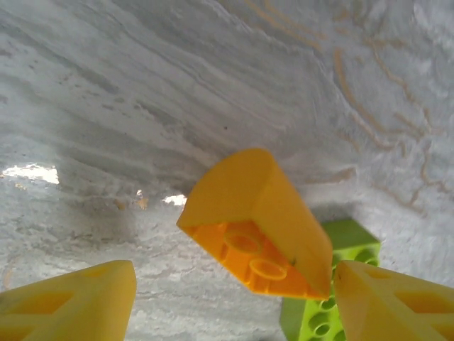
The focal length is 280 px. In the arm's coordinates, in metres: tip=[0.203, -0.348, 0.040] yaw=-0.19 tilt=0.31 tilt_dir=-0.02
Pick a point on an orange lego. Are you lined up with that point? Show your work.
Orange lego: pixel (245, 213)
Where the gripper would land: (229, 265)
Error right in the image ≈ 0.000 m
Error up in the image ≈ 0.030 m
Image right, in the arm's axes = (cos(yaw), sin(yaw)) = (cos(-0.19), sin(-0.19)) = (0.982, -0.189)
Image up, in the arm's axes = (-sin(yaw), cos(yaw)) = (0.189, 0.982)
Move = error right · image right + error up · image up = 0.000 · (0.982, -0.189) + 0.030 · (0.189, 0.982) = (0.006, 0.029) m
Target = tip + move = (0.203, -0.348) + (0.006, 0.029) = (0.209, -0.319) m
Distance to move = √(0.006² + 0.029²) = 0.030 m
Lined up (within 0.02 m)? 0.030 ≥ 0.02, so no
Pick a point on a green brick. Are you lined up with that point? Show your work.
Green brick: pixel (306, 320)
Where the gripper would land: (229, 265)
Error right in the image ≈ 0.035 m
Error up in the image ≈ -0.040 m
Image right, in the arm's axes = (cos(yaw), sin(yaw)) = (cos(-0.19), sin(-0.19)) = (0.982, -0.189)
Image up, in the arm's axes = (-sin(yaw), cos(yaw)) = (0.189, 0.982)
Move = error right · image right + error up · image up = 0.035 · (0.982, -0.189) + (-0.040) · (0.189, 0.982) = (0.027, -0.046) m
Target = tip + move = (0.203, -0.348) + (0.027, -0.046) = (0.230, -0.394) m
Distance to move = √(0.027² + (-0.046)²) = 0.053 m
Lined up (within 0.02 m)? 0.053 ≥ 0.02, so no
